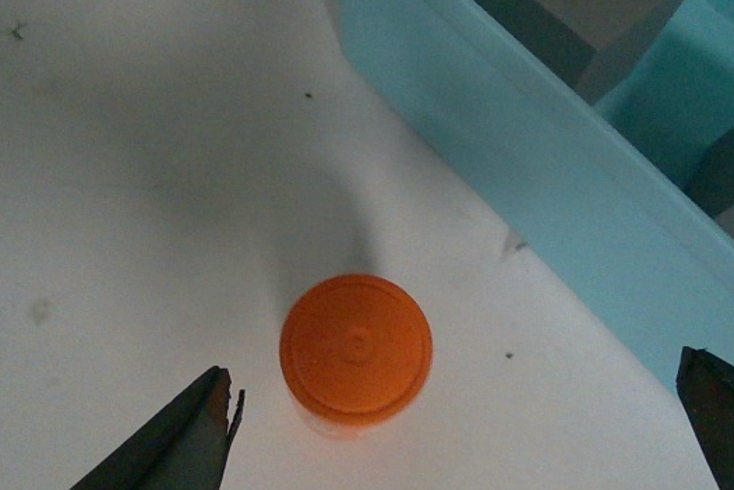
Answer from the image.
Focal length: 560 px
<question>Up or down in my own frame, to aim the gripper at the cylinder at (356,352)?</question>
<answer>Move the gripper down.</answer>
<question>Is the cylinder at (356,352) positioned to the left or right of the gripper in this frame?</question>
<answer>I'm going with left.</answer>
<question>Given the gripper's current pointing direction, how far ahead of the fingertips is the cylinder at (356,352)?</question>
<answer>Around 0.050 m to go.</answer>
